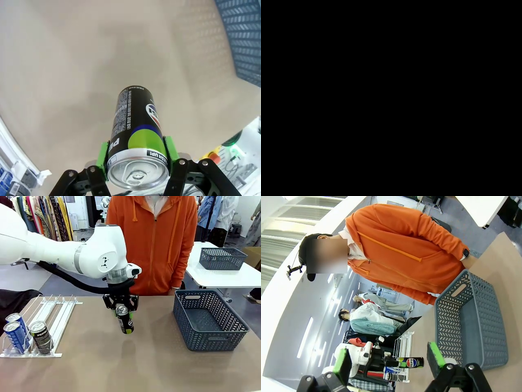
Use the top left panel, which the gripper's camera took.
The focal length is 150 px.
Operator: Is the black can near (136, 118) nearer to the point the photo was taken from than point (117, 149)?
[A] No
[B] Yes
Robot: [A]
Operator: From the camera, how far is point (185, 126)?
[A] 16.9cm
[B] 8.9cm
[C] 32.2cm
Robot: [C]
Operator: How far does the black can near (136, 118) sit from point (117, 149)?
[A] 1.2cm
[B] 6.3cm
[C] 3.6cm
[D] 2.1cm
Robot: [C]
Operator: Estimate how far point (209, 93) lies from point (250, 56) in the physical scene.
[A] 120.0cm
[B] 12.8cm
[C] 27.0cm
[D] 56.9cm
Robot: [B]
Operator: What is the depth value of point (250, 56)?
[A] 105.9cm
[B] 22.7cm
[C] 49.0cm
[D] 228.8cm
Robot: [B]
